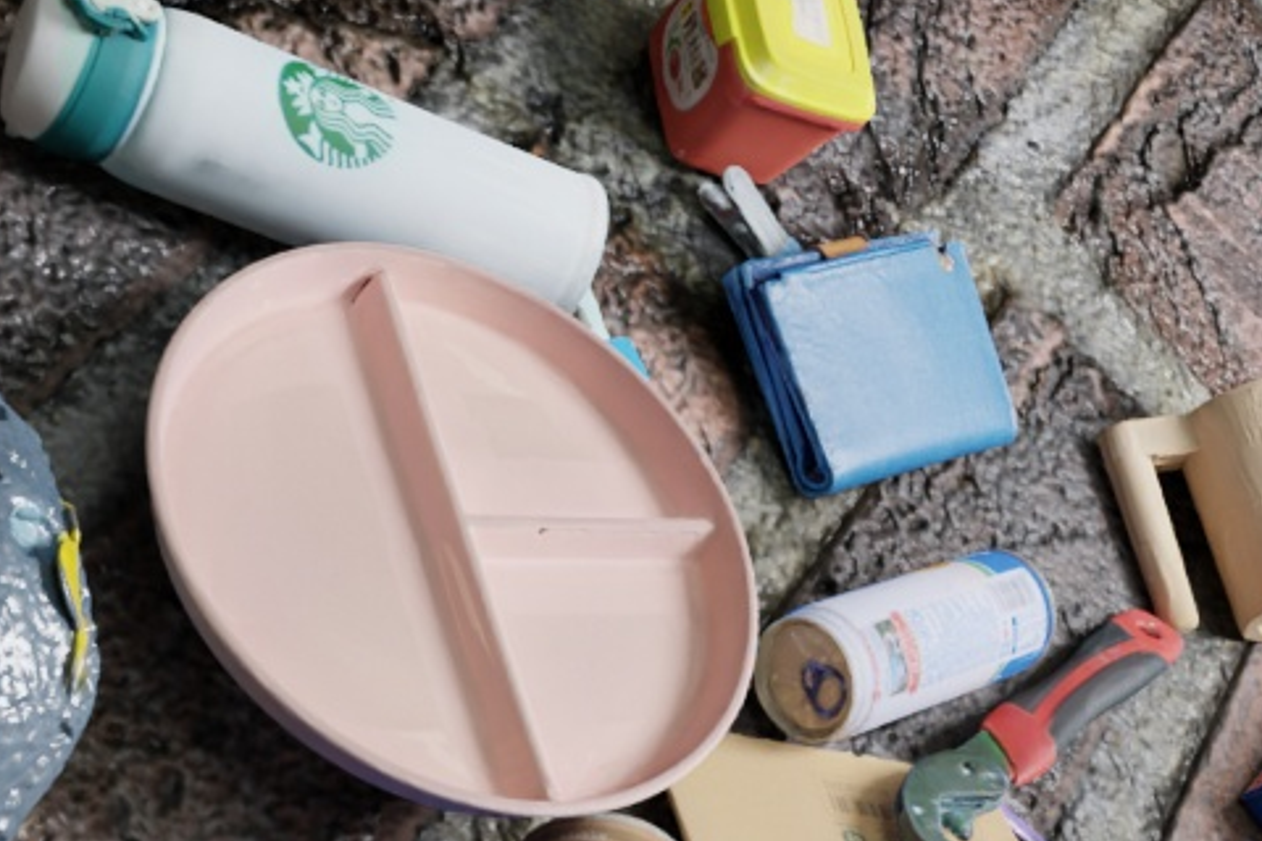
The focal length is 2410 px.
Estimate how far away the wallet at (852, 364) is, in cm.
103.6
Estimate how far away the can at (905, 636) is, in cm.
95.1
